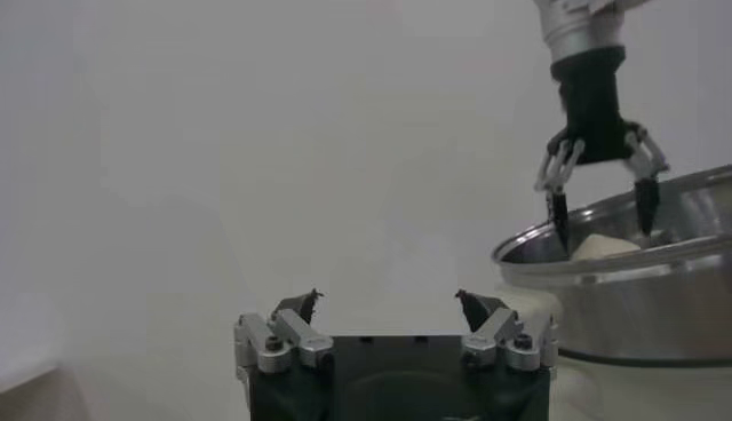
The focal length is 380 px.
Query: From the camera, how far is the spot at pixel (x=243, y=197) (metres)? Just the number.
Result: 0.594
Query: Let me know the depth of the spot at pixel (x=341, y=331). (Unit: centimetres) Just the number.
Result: 60.8
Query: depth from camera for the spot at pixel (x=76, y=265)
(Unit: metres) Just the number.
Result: 0.596
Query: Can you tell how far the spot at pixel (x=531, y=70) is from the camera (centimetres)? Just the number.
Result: 60.5
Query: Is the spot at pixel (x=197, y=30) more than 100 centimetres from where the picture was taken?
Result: No
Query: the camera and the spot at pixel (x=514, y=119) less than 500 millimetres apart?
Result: No
